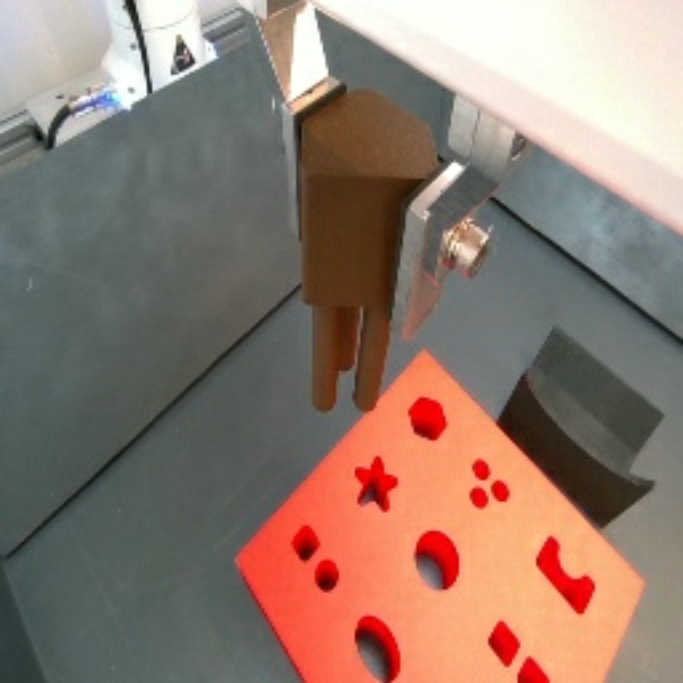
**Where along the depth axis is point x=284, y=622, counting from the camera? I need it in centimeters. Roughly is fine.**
Maybe 30 cm.

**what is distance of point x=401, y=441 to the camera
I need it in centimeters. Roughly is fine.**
Looks like 37 cm.

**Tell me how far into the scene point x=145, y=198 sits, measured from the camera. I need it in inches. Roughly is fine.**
The camera is 16 in from point x=145, y=198.

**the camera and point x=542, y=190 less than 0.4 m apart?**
no

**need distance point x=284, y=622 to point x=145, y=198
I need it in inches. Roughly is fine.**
Close to 12 in.

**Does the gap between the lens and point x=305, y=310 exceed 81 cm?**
no

